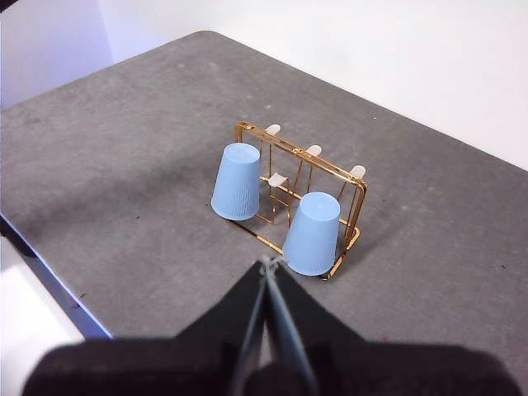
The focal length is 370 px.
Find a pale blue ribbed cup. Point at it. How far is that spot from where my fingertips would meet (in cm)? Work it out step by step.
Where the fingertips would meet: at (270, 268), depth ≈ 13.4 cm
Pale blue ribbed cup: at (235, 195), depth ≈ 55.2 cm
Forward = object depth − fingertip depth = 55.2 − 13.4 = 41.8 cm
Right of the fingertips ≈ -5.2 cm
Down from the fingertips ≈ -2.7 cm
Total distance = √(forward² + right² + down²) = √(41.8² + (-5.2)² + (-2.7)²) = 42.2 cm
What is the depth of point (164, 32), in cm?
123.9
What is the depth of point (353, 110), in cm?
89.9
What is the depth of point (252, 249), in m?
0.62
